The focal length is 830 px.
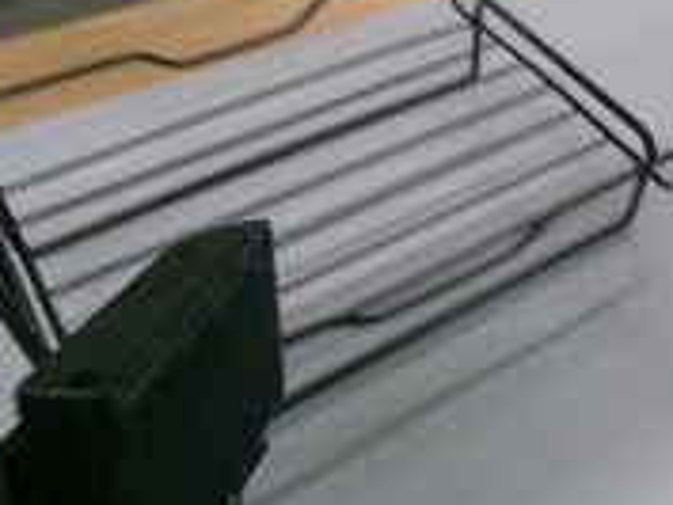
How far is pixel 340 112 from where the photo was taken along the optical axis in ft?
1.201

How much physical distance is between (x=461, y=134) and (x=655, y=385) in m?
0.140

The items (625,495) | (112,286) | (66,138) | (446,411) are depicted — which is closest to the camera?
(625,495)

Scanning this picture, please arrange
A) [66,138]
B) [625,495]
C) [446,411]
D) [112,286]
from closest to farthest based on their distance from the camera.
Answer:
[625,495] → [446,411] → [112,286] → [66,138]

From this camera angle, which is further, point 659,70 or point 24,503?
point 659,70

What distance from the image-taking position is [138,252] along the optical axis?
1.052ft

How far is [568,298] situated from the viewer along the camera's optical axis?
290 mm

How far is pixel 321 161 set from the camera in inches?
13.65

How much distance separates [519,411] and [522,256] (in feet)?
0.216

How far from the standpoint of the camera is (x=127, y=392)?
68mm

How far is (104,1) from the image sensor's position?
60.09 inches

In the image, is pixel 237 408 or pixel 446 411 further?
pixel 446 411

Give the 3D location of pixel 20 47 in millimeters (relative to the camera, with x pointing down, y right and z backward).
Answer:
(-102, -152, -441)

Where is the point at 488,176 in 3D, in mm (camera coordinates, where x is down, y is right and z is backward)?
(-31, 62, -333)

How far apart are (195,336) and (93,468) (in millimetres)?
14

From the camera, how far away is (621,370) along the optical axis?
0.268 metres

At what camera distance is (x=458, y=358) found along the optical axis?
0.278 meters

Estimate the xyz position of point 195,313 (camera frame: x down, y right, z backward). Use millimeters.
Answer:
(5, -12, -79)

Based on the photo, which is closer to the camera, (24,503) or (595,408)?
(24,503)

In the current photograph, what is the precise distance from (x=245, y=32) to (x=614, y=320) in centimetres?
25.5

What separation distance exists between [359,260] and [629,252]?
102mm

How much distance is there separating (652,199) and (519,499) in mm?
141

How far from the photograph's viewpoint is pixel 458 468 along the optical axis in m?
0.252
